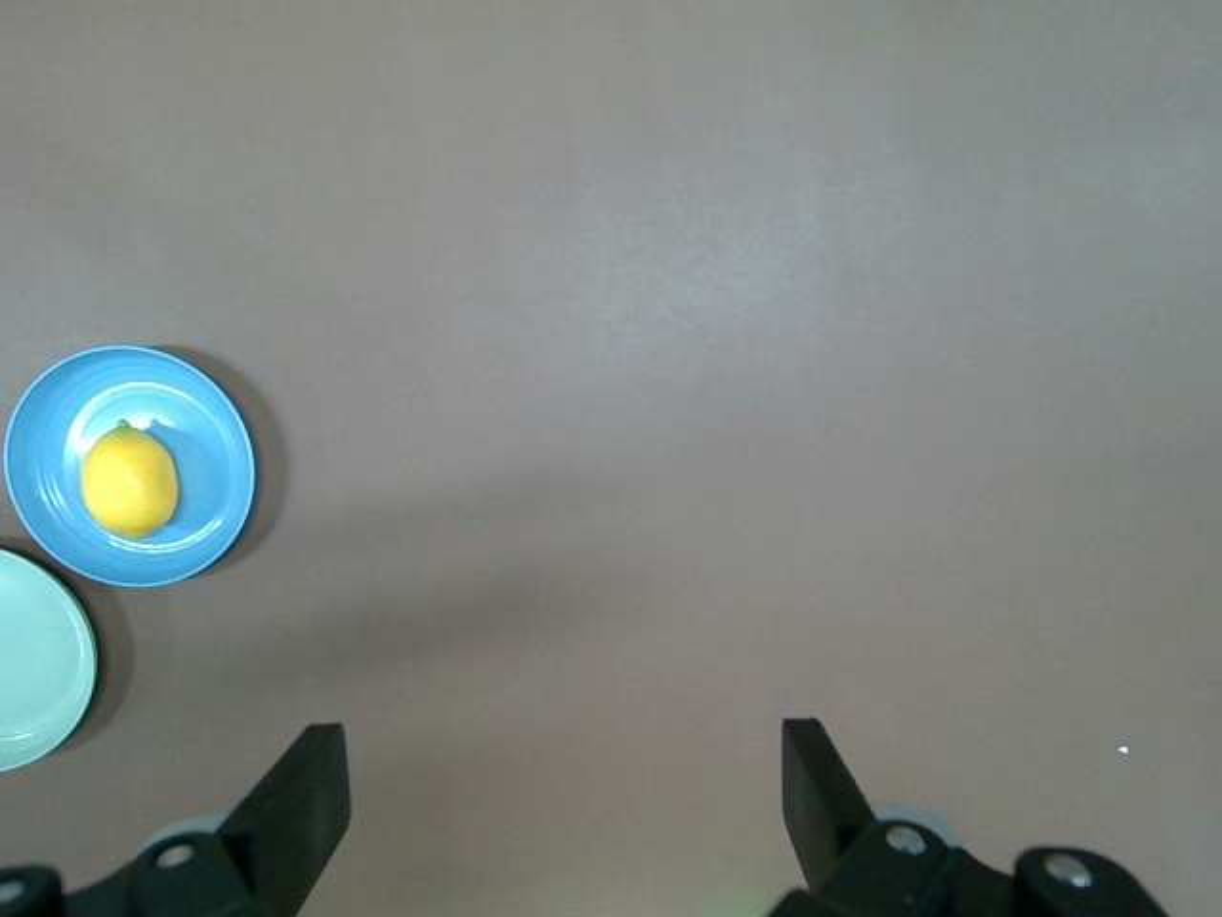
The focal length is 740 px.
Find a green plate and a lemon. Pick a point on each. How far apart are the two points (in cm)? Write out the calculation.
Green plate: pixel (39, 660), depth: about 62.1 cm
Lemon: pixel (130, 482), depth: about 55.8 cm
Offset in the image plane: about 19.4 cm
Depth offset = 62.1 - 55.8 = 6.3 cm
Straight-line distance = sqrt(offset in the image plane^2 + depth offset^2) = sqrt(19.4^2 + 6.3^2) = 20.4 cm
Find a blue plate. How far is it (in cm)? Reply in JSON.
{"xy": [201, 430], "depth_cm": 60.3}
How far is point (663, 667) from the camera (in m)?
0.649
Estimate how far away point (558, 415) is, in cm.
62.1
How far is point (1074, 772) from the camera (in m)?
0.674
